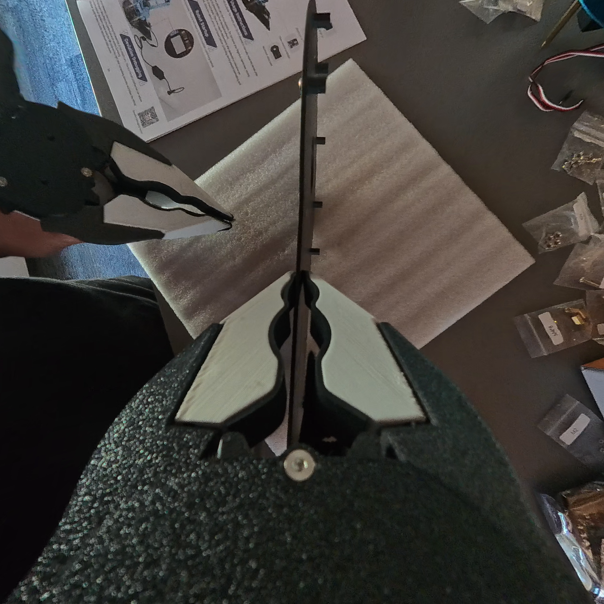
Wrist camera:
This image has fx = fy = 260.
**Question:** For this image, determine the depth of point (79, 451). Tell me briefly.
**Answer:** The distance from the camera to point (79, 451) is 19.0 cm.

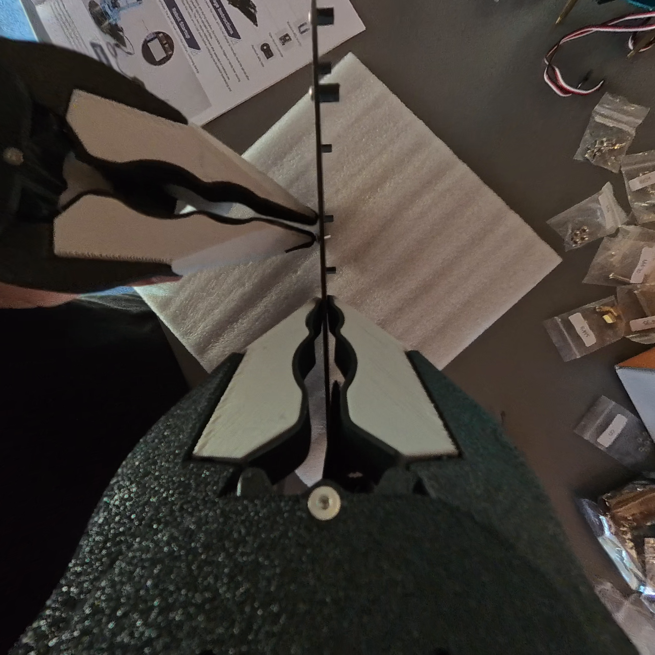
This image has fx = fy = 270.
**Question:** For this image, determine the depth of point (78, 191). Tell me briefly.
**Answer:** The distance from the camera to point (78, 191) is 11.9 cm.

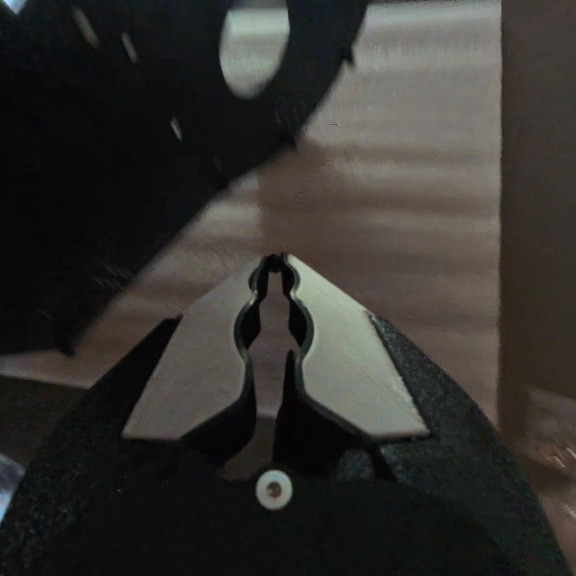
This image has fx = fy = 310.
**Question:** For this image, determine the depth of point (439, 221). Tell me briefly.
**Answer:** The distance from the camera to point (439, 221) is 19.1 cm.

